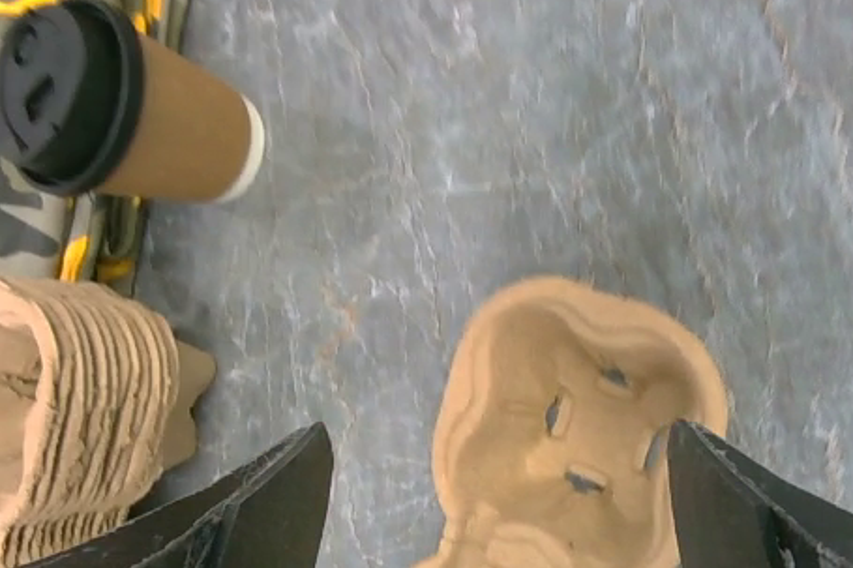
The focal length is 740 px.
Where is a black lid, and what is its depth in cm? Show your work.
Location: (68, 79)
Opposite edges: (65, 2), (65, 194)
Span in the image = 194 − 2 = 192 px
Real span ≈ 7.9 cm
Distance = focal length × real span ÷ span in the image = 740 × 7.9 ÷ 192 = 30.4 cm
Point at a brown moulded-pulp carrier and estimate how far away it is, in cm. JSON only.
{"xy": [59, 388], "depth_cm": 30.6}
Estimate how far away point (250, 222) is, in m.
0.395
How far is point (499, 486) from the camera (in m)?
0.294
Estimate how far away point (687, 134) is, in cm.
28.8
